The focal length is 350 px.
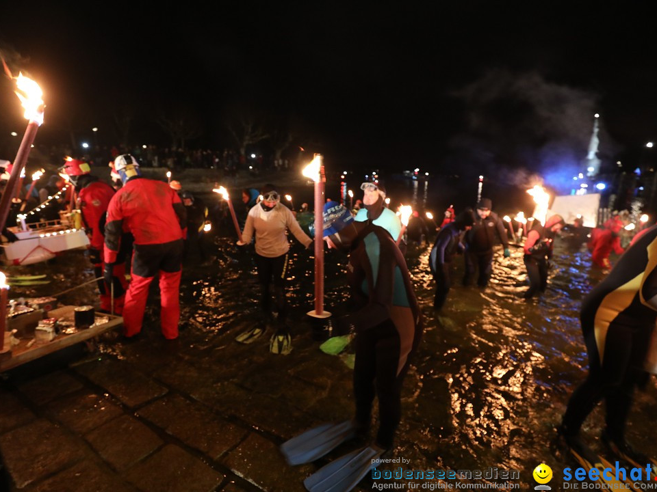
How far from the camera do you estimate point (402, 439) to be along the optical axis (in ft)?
10.5

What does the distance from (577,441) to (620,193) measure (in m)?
42.0

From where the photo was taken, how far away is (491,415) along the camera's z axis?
364cm

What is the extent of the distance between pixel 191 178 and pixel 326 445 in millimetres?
34893

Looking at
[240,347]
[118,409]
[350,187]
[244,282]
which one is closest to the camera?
[118,409]

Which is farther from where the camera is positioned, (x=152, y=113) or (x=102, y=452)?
(x=152, y=113)

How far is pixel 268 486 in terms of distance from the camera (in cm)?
265

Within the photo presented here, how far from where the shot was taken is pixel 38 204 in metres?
12.5

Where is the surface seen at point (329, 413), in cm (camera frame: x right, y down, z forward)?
(1, 168, 351)

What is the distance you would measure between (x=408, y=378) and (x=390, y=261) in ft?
7.54

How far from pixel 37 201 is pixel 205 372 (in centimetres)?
1333

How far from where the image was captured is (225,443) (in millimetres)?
3039

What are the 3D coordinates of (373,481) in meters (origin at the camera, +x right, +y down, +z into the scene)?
(0.35, 1.85, 2.76)

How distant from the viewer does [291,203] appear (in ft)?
36.2

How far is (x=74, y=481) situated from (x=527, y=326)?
20.5 ft

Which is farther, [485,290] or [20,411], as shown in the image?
[485,290]

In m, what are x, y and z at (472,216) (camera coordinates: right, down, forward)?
(2.72, -0.56, 6.66)

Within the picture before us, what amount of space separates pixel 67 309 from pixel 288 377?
3223 mm

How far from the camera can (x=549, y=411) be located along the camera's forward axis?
3.71 m

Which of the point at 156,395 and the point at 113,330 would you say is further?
the point at 113,330

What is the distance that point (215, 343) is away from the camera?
487cm

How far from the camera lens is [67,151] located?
30200 mm

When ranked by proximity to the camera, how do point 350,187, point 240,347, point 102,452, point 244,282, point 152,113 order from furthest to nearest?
1. point 350,187
2. point 152,113
3. point 244,282
4. point 240,347
5. point 102,452
